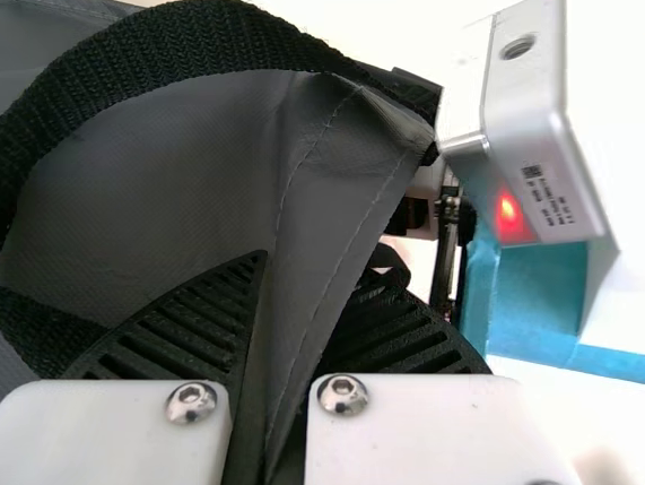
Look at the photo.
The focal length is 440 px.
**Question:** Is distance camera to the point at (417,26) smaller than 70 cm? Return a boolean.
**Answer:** true

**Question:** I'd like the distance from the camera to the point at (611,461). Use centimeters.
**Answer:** 37.1

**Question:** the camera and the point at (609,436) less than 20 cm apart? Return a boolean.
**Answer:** false

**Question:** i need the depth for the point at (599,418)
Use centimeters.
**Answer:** 37.6

